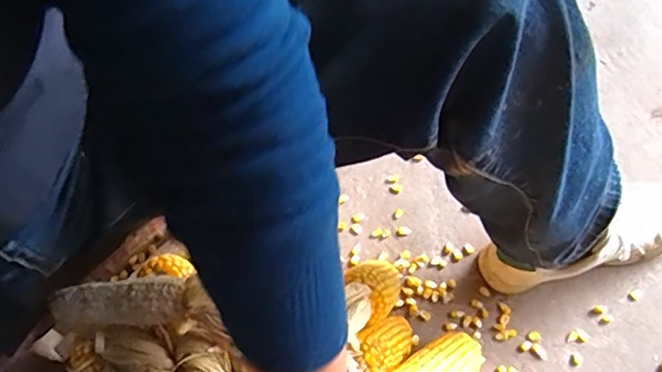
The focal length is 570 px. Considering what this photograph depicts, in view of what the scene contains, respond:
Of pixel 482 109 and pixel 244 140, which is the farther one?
pixel 482 109

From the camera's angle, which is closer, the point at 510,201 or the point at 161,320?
the point at 161,320

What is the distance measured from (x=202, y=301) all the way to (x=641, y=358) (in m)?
0.50

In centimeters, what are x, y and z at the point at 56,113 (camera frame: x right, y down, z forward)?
(-17.4, -4.6, 36.0)

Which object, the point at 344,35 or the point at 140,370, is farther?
the point at 140,370

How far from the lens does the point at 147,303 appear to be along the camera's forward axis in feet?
1.45

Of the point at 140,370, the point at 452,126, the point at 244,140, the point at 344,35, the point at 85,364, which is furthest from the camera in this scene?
the point at 85,364

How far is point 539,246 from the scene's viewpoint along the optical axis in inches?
20.34

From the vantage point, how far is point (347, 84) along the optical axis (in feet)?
1.14

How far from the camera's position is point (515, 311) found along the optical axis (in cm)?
66.9

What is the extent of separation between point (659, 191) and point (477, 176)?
0.41 meters

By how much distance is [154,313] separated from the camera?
17.38 inches

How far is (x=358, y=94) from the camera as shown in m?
0.35

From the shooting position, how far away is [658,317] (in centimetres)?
65.6

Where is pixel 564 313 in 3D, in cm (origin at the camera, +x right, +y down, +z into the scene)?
(27.1, 14.8, 65.8)

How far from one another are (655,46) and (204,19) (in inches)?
31.91

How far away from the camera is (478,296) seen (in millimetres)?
672

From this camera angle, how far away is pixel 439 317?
661mm

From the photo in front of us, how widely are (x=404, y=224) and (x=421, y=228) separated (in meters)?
0.02

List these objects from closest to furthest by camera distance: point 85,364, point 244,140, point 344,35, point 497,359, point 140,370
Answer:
point 244,140
point 344,35
point 140,370
point 85,364
point 497,359

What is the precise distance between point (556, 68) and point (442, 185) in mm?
396

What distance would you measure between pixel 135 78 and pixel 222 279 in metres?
0.12

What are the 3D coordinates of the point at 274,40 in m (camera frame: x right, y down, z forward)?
(-0.023, -0.059, 0.231)
